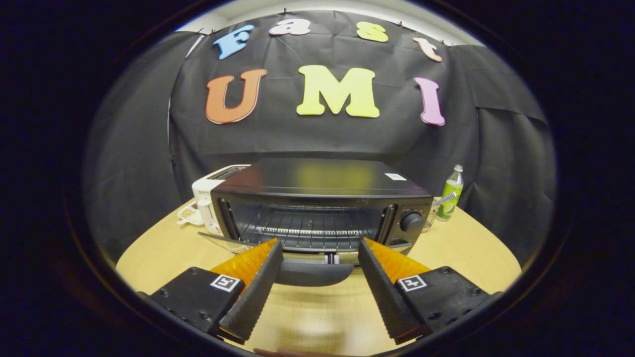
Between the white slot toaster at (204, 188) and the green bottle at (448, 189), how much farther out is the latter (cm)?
7.1 cm.
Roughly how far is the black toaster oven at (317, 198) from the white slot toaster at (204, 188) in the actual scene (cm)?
28.0 cm.
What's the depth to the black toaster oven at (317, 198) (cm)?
19.4 cm.
